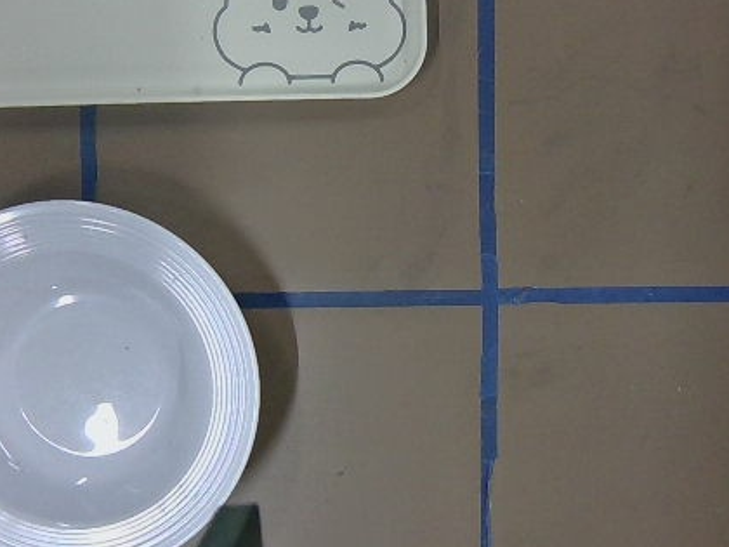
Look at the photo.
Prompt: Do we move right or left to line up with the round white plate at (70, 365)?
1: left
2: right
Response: 1

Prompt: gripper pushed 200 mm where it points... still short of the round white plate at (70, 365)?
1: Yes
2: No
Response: 1

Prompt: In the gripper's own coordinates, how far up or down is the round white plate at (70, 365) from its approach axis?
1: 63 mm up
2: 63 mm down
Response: 2

